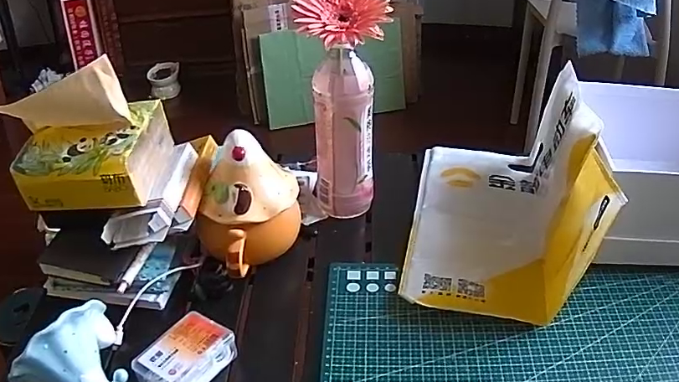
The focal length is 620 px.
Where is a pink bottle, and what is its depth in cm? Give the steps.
Position in the image: (342, 83)
Opposite edges: (316, 132), (372, 132)
Size in the image = 372 - 316 = 56 px
Real size ≈ 6.0 cm
Depth = focal length · real size / size in the image = 620 · 6.0 / 56 = 66.4 cm
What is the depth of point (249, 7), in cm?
176.7
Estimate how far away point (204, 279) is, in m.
0.60
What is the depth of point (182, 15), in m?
2.04
